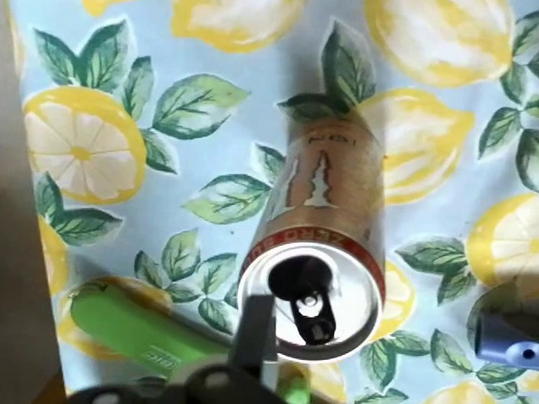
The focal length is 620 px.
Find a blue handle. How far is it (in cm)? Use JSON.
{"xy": [513, 347], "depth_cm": 38.5}
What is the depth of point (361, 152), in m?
0.309
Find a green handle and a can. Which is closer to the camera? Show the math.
Green handle: at (136, 330), depth: about 41.0 cm
Can: at (313, 262), depth: about 22.5 cm
Depths: 22.5 < 41.0
Answer: can
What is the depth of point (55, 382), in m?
1.294
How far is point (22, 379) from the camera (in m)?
1.482
